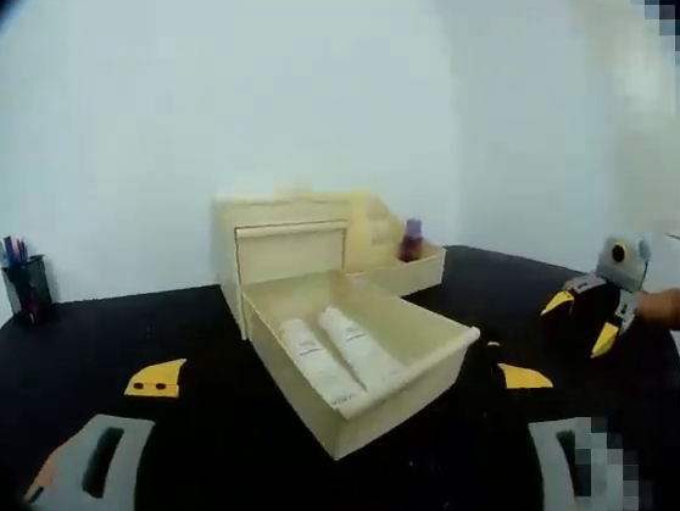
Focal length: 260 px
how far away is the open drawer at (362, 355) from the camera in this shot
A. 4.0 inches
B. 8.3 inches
B
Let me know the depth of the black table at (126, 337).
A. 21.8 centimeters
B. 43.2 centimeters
A
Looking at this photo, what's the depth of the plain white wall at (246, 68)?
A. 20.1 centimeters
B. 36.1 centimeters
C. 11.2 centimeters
B
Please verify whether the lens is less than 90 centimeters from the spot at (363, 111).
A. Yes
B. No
A
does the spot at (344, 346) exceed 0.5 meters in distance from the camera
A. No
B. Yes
A
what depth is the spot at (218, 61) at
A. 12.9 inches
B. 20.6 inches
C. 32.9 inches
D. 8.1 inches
A
